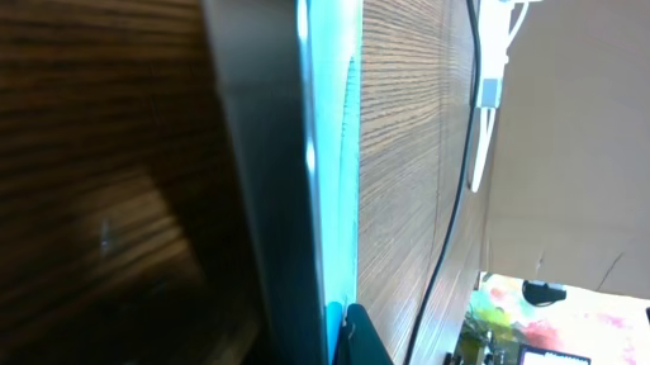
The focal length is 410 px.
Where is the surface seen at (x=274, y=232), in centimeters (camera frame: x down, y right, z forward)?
(1.0, -1.0, 8.4)

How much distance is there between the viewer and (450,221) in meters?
0.406

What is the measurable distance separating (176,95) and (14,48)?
0.028 m

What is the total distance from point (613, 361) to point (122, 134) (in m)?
2.818

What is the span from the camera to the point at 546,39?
0.745 metres

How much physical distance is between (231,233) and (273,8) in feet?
0.168

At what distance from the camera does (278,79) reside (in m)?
0.075

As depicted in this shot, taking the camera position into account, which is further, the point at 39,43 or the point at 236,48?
the point at 236,48

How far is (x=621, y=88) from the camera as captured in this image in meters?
0.712

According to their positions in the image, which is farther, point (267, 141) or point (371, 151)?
point (371, 151)

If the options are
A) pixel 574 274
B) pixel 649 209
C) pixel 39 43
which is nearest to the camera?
pixel 39 43

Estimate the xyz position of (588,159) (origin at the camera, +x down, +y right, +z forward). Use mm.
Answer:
(-43, 485, 766)

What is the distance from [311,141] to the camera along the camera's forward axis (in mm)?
77

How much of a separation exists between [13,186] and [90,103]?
0.053ft

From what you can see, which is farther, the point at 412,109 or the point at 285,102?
the point at 412,109

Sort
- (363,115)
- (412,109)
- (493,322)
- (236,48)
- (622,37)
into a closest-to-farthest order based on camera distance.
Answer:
(236,48) < (363,115) < (412,109) < (622,37) < (493,322)

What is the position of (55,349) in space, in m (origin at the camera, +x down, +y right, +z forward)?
(0.026, -0.042, 0.061)

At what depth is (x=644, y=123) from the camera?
710 millimetres

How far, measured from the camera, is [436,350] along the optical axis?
17.44 inches

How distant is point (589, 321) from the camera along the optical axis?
221.6 centimetres

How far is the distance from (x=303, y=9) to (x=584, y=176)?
85.9 cm

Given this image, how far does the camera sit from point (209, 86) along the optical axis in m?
0.083

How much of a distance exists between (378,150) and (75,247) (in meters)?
0.139
